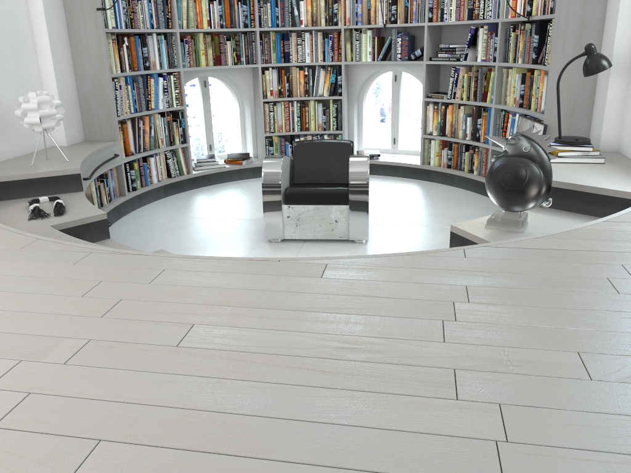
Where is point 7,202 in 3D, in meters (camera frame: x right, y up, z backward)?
(-2.10, 0.12, -3.73)

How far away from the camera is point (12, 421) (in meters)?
1.28

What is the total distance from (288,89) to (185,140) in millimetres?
1326

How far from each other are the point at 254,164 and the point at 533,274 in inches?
185

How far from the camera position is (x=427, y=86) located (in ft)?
19.1

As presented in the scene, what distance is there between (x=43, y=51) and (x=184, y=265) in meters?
3.37

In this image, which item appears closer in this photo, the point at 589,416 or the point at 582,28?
the point at 589,416

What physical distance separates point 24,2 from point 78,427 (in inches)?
168

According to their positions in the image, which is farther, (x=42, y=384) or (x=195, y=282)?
(x=195, y=282)

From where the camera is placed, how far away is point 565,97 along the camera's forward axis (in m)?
4.17

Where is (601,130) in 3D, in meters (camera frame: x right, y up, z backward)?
(2.08, 0.65, -3.98)

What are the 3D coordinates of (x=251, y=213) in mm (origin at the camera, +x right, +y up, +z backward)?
(-595, 63, -5098)

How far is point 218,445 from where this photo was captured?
1184 millimetres

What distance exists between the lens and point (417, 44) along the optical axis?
6035 millimetres

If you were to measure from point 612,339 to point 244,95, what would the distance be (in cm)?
552

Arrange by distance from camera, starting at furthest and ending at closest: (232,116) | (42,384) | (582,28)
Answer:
(232,116) → (582,28) → (42,384)

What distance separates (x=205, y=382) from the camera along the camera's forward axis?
4.60ft

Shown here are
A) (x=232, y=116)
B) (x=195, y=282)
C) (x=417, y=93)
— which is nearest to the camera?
(x=195, y=282)

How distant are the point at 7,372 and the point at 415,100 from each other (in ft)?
94.9

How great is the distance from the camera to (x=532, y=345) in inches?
60.4

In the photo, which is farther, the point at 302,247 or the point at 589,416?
the point at 302,247

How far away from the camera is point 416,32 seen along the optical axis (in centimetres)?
601

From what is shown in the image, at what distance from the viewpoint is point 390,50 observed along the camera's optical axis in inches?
238
